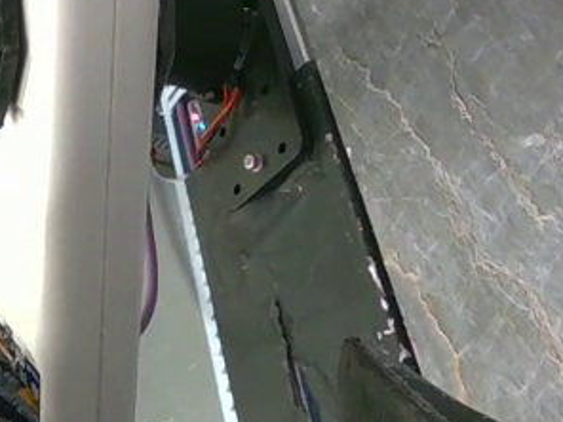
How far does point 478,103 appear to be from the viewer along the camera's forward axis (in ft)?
1.19

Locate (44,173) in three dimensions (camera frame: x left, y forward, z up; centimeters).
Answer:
(3.1, 10.5, 0.5)

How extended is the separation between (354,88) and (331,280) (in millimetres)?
96

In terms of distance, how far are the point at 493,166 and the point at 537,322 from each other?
0.218ft

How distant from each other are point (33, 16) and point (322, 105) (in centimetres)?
33.6

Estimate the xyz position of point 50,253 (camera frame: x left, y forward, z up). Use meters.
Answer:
(0.031, 0.107, -0.006)

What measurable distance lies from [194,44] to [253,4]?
0.162 feet

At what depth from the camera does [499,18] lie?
1.182 feet

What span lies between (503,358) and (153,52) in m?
0.26

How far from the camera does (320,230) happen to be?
41.6cm

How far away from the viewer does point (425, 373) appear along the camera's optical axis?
14.02 inches

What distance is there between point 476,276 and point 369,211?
0.220ft

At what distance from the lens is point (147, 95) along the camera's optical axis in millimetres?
107

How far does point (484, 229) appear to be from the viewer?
34.8cm

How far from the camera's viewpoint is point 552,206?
0.33m

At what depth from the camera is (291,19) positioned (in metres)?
0.47

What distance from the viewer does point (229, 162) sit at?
1.562 ft

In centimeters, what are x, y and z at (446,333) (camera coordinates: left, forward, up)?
(-6.7, 35.2, -5.1)

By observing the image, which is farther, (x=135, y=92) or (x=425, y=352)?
(x=425, y=352)
